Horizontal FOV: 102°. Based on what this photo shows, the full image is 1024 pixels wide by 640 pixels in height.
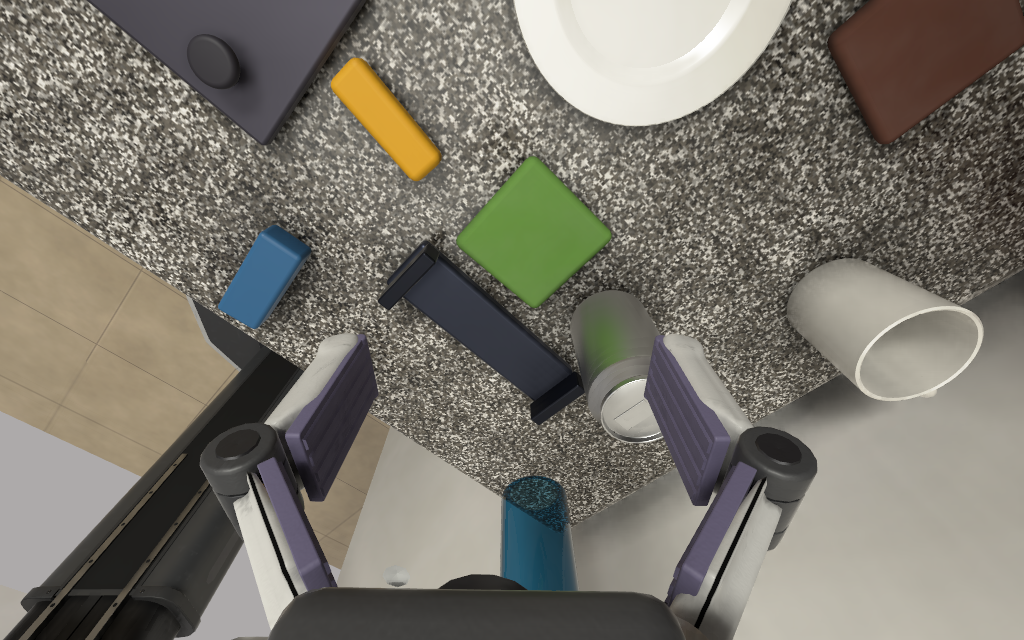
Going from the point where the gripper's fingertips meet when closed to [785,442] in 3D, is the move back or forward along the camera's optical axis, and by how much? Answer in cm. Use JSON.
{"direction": "back", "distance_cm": 4.6}

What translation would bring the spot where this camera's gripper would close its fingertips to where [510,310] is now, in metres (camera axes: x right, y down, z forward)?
(-0.001, -0.024, 0.229)

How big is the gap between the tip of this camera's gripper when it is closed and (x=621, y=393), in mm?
144

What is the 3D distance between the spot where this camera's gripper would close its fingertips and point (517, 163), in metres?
0.21

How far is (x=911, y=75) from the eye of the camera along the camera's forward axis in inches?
10.42

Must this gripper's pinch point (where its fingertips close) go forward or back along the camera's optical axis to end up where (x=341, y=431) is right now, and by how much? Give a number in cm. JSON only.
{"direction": "back", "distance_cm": 2.1}

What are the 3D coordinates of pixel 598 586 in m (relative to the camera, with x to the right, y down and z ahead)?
(0.102, 0.314, 0.489)

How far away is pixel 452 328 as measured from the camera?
357mm

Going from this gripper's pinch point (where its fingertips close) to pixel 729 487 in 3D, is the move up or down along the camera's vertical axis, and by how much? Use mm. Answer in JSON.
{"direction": "down", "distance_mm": 17}

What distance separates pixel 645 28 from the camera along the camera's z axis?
0.26 meters

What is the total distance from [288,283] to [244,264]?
3.2cm

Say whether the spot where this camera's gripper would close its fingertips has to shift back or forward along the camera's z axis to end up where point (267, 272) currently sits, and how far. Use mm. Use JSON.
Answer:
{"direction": "forward", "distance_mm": 184}

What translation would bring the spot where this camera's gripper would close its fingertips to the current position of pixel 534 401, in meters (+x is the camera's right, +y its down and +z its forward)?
(0.022, 0.062, 0.260)

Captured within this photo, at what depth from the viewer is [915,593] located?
303mm

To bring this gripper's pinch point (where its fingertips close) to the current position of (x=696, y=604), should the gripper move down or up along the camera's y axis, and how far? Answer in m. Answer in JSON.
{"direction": "down", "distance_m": 0.031}

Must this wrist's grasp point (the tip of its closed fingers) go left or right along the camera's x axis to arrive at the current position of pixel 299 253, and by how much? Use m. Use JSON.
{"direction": "left", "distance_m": 0.162}

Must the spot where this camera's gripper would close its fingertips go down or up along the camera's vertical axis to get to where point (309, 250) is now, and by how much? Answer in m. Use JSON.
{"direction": "up", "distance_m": 0.071}

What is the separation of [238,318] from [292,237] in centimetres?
8.4

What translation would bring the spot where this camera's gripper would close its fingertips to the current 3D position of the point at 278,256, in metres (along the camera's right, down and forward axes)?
(-0.176, -0.064, 0.177)
